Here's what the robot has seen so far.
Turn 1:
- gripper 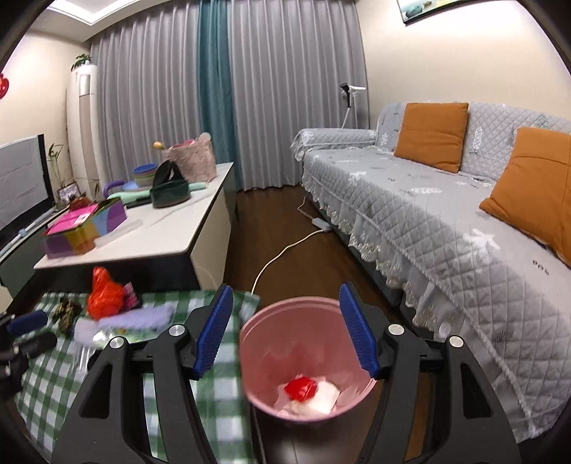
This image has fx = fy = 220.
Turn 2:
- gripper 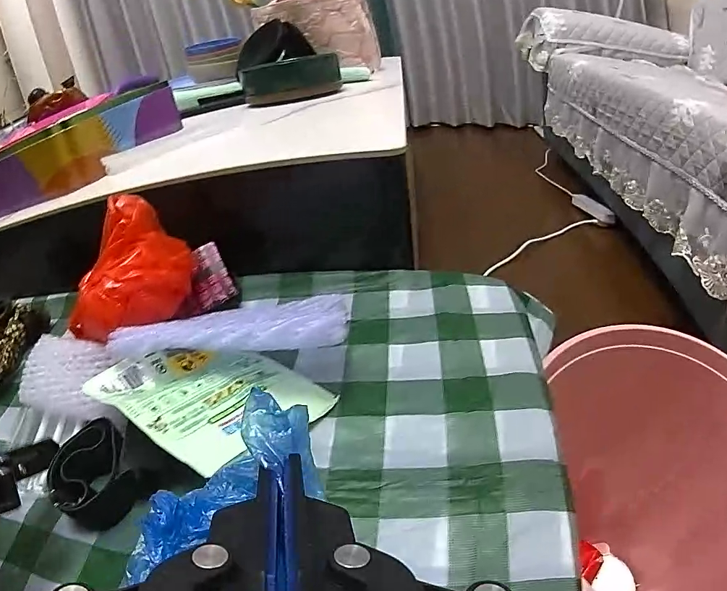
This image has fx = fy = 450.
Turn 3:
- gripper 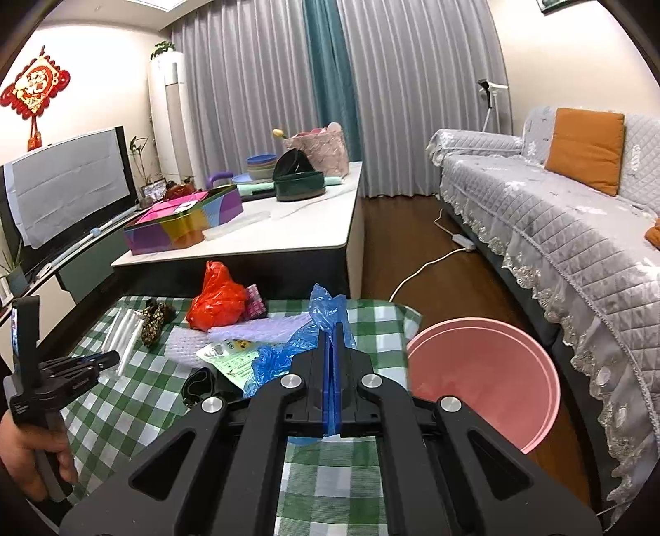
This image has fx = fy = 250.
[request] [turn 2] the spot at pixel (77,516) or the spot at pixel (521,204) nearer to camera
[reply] the spot at pixel (77,516)
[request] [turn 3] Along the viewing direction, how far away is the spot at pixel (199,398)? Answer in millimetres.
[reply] 239 millimeters
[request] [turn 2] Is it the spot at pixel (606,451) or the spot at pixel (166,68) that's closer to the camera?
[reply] the spot at pixel (606,451)
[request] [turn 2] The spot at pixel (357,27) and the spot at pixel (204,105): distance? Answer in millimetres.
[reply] 334 millimeters
